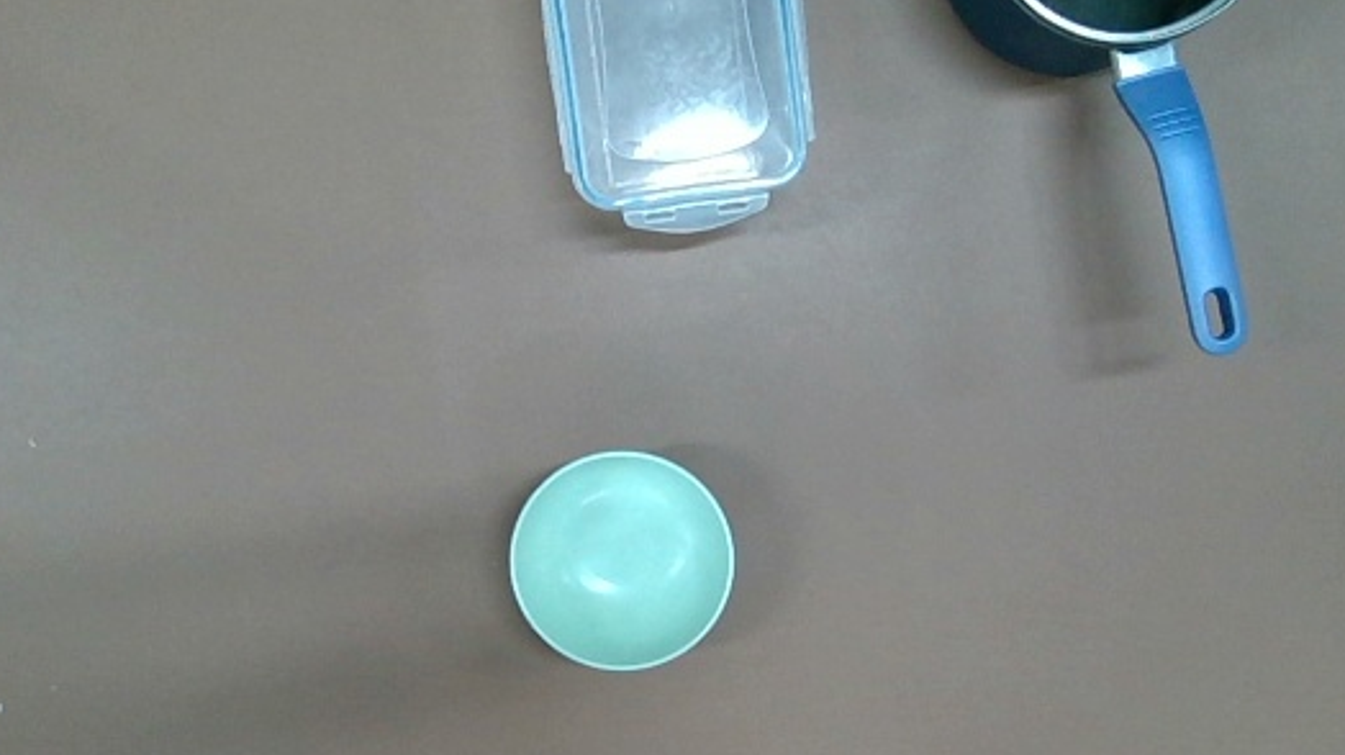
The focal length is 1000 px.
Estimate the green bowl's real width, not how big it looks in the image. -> 13.8 cm
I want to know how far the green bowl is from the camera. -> 63.4 cm
